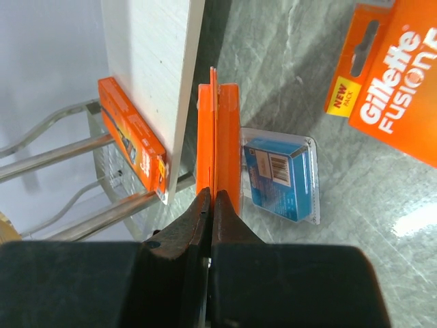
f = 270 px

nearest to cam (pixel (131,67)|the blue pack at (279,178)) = the blue pack at (279,178)
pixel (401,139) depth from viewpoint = 17 centimeters
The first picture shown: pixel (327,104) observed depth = 20 centimeters
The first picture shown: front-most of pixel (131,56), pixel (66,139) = pixel (131,56)
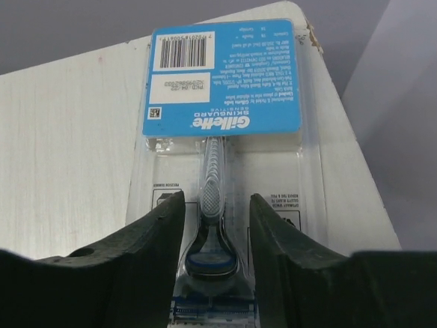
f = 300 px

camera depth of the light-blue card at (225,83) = 15 centimeters
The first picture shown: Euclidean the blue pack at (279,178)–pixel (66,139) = 68 centimeters
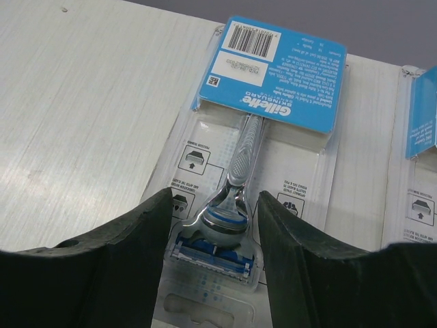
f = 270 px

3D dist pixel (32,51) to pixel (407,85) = 27 centimeters
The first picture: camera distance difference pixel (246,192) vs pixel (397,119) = 21 centimeters
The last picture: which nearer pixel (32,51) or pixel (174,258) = pixel (174,258)
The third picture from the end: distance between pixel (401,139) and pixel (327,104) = 6 centimeters
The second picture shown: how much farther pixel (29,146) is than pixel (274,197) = 3 centimeters
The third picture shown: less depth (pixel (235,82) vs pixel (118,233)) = pixel (118,233)
